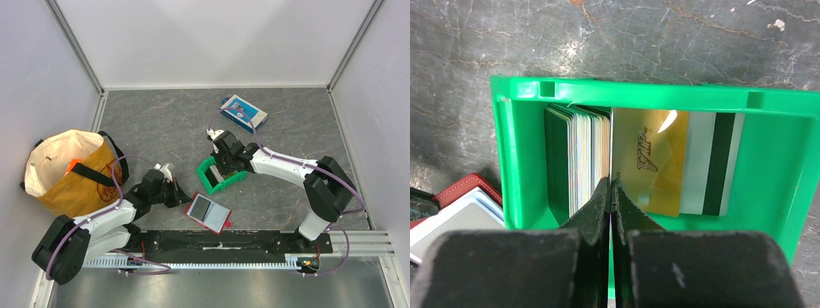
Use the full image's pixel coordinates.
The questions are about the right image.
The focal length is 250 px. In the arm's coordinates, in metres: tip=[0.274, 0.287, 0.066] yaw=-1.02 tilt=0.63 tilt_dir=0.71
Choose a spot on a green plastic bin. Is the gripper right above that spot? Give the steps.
Green plastic bin: at (647, 93)
Going straight down, the gripper lands at: (618, 159)
Offset right in the image ≈ 0.020 m
Offset up in the image ≈ 0.053 m
Image right, in the arm's axes = (cos(yaw), sin(yaw)) = (cos(-1.02), sin(-1.02)) = (0.523, -0.852)
Image up, in the arm's axes = (-sin(yaw), cos(yaw)) = (0.852, 0.523)
Move = offset right · image right + offset up · image up = 0.020 · (0.523, -0.852) + 0.053 · (0.852, 0.523) = (0.056, 0.011) m
Goal = tip + move = (0.274, 0.287) + (0.056, 0.011) = (0.330, 0.298) m
Length of the move = √(0.056² + 0.011²) = 0.057 m
Lined up (within 0.02 m)? 0.057 ≥ 0.02, so no
